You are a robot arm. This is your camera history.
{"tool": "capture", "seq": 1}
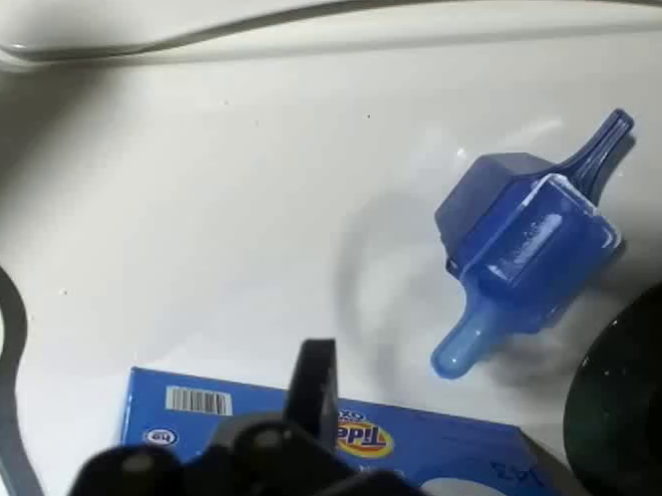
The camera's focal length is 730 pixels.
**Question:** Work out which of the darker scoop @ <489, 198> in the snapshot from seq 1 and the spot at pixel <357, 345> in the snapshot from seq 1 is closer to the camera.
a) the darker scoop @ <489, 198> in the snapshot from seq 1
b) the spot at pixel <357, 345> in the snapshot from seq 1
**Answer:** a

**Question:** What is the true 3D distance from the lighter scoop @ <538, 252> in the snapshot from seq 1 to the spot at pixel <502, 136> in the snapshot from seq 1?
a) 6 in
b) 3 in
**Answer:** b

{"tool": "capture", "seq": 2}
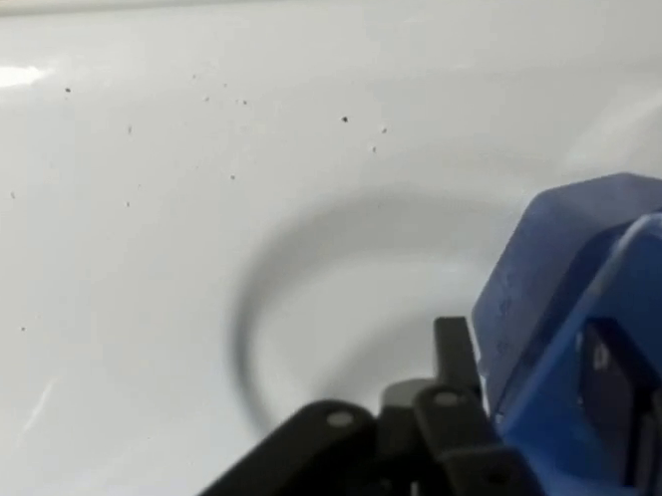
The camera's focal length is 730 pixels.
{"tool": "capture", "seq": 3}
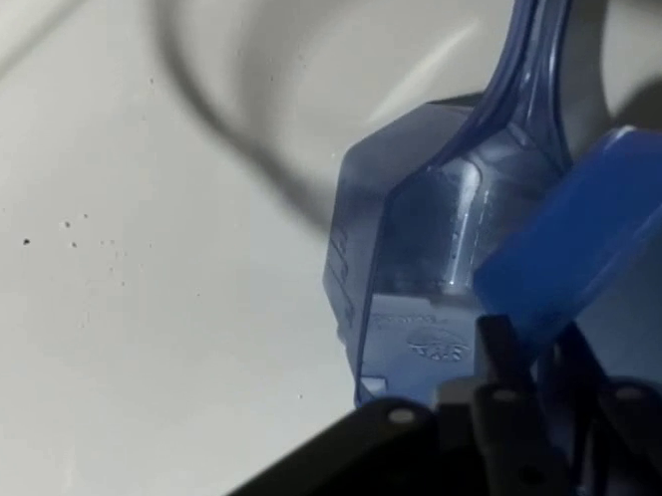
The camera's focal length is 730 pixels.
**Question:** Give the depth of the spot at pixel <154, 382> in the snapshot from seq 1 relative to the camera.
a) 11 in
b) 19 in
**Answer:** b

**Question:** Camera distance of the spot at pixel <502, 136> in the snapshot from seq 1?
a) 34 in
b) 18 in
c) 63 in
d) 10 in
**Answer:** b

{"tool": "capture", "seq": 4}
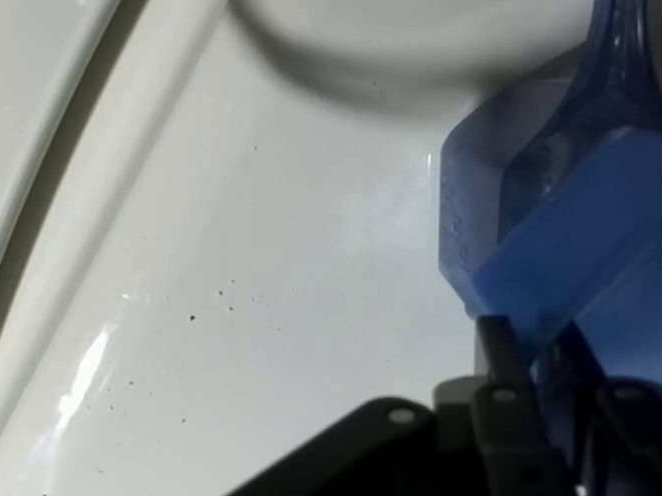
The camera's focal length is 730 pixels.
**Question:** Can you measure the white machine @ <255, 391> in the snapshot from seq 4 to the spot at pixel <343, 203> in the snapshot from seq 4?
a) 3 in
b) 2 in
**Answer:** a

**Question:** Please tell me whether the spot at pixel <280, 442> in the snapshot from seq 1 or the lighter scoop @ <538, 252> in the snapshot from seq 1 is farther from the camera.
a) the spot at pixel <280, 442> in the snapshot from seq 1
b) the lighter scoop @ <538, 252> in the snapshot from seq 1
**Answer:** b

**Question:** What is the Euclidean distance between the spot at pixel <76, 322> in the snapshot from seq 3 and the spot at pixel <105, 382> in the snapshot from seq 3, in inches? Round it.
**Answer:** 1 in.

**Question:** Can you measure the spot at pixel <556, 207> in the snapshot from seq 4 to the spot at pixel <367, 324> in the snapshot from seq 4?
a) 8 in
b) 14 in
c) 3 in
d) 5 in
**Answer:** d

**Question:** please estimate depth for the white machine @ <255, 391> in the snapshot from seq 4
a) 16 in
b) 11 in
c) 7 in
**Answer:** b

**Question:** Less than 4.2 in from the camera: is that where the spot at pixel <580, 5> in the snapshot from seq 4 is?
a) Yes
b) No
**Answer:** b

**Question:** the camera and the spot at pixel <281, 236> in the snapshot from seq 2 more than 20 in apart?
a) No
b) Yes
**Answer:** a

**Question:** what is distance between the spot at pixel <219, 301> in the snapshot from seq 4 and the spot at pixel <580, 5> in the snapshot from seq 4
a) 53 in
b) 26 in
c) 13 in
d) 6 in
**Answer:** d

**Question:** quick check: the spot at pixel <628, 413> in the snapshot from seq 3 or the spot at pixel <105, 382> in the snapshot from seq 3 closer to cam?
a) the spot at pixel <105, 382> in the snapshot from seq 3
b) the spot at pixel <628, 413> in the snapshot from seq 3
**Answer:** b

